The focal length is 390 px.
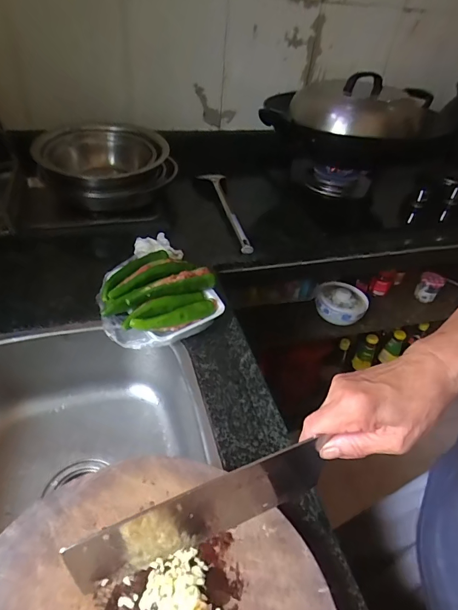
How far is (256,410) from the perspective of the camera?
1.659 ft

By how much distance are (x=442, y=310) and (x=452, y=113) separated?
0.622 metres

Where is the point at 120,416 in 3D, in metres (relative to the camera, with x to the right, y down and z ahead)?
(-0.186, 0.192, 0.665)

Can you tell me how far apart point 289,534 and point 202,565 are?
83 millimetres

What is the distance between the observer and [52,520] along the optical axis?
1.152 feet

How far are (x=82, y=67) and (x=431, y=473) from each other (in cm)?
129.4

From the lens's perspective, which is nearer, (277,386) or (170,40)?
(170,40)

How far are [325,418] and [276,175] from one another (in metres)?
0.914

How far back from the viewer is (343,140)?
0.781m

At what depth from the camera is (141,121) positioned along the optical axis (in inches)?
49.10

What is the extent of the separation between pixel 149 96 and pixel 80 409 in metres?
0.911

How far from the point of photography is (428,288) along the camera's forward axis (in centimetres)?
124.3

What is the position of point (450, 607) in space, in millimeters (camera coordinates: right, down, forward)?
(212, 291, 372)

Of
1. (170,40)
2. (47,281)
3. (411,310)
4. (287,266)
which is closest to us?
(47,281)

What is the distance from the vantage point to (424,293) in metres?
1.254

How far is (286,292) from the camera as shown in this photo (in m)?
1.181

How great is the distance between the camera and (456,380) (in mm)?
300

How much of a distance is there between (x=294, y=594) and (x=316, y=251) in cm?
61.7

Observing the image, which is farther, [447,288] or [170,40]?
[447,288]

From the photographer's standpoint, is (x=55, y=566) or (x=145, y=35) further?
(x=145, y=35)

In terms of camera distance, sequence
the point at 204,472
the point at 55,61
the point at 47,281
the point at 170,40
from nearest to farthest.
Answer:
the point at 204,472 < the point at 47,281 < the point at 170,40 < the point at 55,61

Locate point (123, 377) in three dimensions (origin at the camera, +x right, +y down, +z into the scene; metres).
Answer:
(-0.183, 0.125, 0.670)

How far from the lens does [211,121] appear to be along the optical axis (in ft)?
3.594
